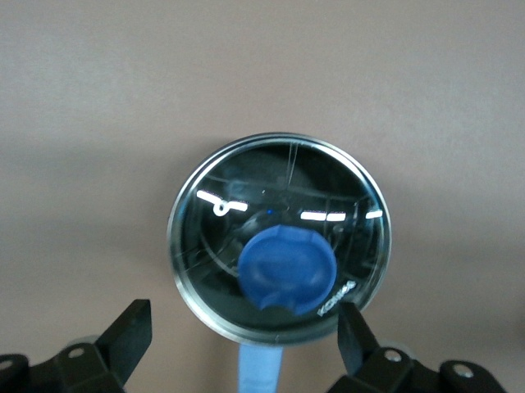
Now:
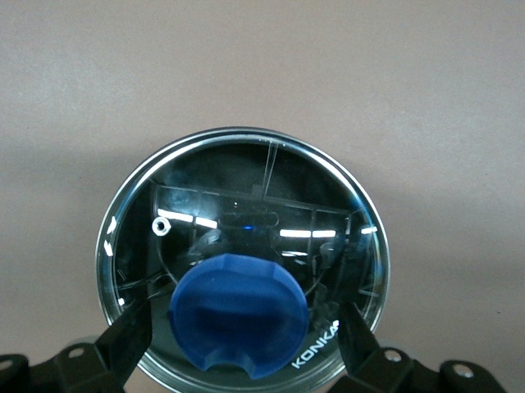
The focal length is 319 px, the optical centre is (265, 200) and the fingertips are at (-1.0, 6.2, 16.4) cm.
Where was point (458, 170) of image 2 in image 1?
[446, 164]
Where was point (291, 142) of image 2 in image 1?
[316, 143]
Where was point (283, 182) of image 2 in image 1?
[302, 173]
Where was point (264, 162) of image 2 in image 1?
[287, 158]
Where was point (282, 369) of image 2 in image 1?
[312, 313]
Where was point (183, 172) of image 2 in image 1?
[227, 168]
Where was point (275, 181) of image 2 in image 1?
[296, 173]
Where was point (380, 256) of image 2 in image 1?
[383, 233]
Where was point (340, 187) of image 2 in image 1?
[354, 178]
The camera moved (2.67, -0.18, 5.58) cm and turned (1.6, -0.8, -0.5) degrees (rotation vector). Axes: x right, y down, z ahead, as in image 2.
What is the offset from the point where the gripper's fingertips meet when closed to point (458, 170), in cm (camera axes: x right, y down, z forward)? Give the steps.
Match in image 1: (446, 164)
Lens distortion: small
Corrected for the turn = (446, 164) rotated by (-1.6, 0.8, 0.5) degrees = (452, 174)
Parallax in x = 452 - 458 = -6 px, too small to triangulate
Depth: about 26.2 cm
Right of the camera: about 16.1 cm
Down from the camera: about -2.4 cm
Offset = (right, down, depth) - fingertips = (16.1, -2.4, 26.2) - (-1.0, 6.2, 16.4) = (17.1, -8.6, 9.8) cm
Between the fingers? no
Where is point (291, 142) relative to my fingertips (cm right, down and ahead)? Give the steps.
Match in image 1: (316, 143)
Lens distortion: small
Corrected for the turn = (316, 143) rotated by (-1.6, 0.8, 0.5) degrees = (321, 152)
Parallax in x = 321 - 291 = 30 px
Pixels from centre = 321 - 265 = 56 px
Depth = (focal length * move right - pixels from centre * move ahead) / parallax = (319 * 2.67 - 56 * 5.58) / 30 = (851.73 - 312.48) / 30 = 539.25 / 30 = 18.0 cm
Right of the camera = (x - centre x) * depth / focal length = (291 - 265) * 18.0 / 319 = 1.5 cm
Down from the camera = (y - centre y) * depth / focal length = (142 - 200) * 18.0 / 319 = -3.3 cm
Offset = (right, down, depth) - fingertips = (1.5, -3.3, 18.0) - (-1.0, 6.2, 16.4) = (2.5, -9.5, 1.6) cm
Between the fingers? no
